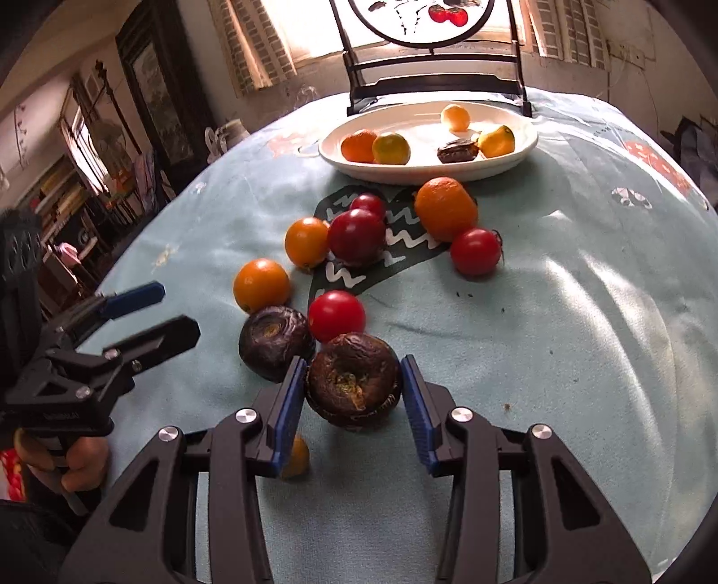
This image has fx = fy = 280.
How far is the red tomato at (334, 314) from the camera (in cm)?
14.7
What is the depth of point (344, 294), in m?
0.15
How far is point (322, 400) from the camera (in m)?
0.10
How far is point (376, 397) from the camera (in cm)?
10.2
